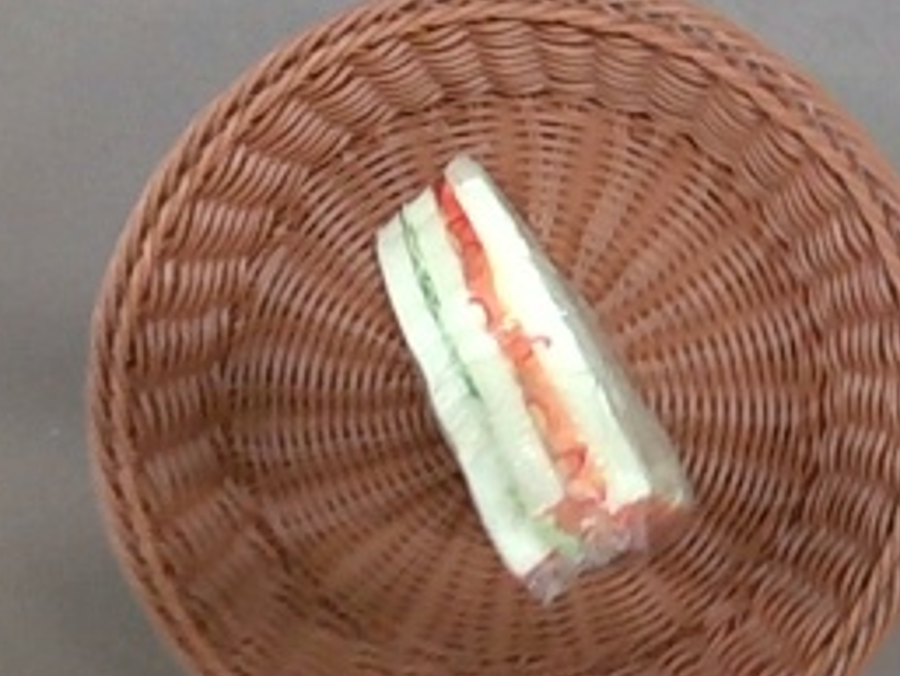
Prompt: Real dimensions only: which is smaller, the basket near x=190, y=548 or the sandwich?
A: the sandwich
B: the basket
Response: A

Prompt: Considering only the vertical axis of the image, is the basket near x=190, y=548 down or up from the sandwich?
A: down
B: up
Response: A

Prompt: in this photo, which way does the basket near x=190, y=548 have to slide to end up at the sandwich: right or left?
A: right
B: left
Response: A

